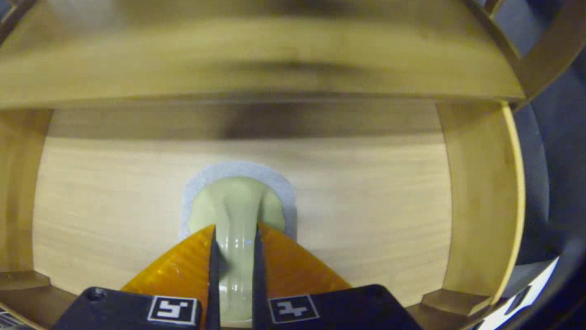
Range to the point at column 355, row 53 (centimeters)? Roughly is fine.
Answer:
The camera is 15 cm from the point at column 355, row 53.
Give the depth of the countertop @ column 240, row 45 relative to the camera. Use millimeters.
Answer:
Its depth is about 143 mm.
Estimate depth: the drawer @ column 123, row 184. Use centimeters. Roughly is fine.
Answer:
Estimated at 23 cm.
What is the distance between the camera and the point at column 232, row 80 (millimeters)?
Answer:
Approximately 135 mm.
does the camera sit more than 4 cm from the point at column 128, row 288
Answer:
Yep.
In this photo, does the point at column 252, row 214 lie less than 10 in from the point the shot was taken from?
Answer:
Yep.
